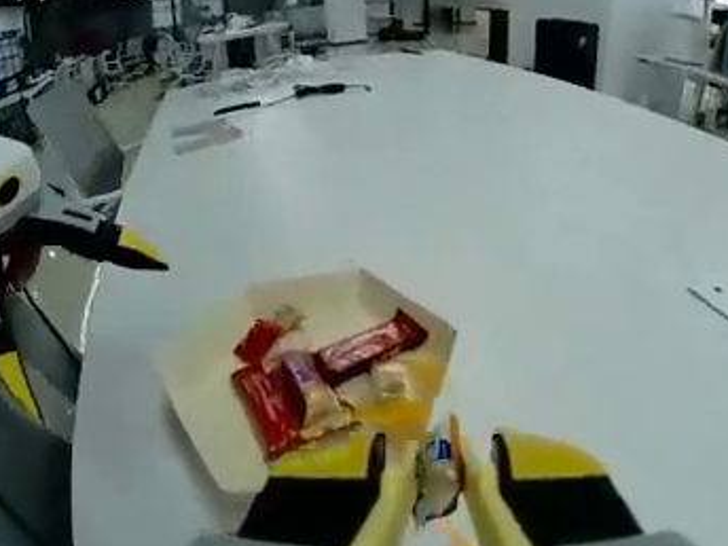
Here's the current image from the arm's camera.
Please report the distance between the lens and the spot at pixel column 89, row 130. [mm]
1373mm
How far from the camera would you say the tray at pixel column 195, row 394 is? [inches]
12.6in
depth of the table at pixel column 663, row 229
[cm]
46.2cm
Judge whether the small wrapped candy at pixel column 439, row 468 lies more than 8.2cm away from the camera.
yes
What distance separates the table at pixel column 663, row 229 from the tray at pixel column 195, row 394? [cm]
54.0cm
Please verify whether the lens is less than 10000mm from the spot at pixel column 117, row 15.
yes
